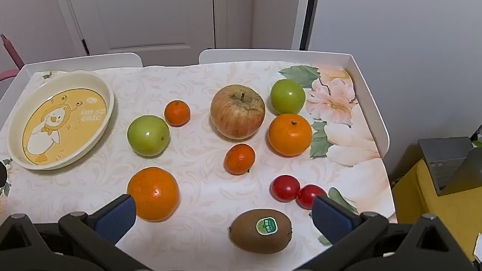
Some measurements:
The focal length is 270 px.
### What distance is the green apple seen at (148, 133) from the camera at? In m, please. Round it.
0.33 m

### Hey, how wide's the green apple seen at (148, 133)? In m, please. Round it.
0.05 m

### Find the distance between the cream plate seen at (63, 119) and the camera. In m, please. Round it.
0.40 m

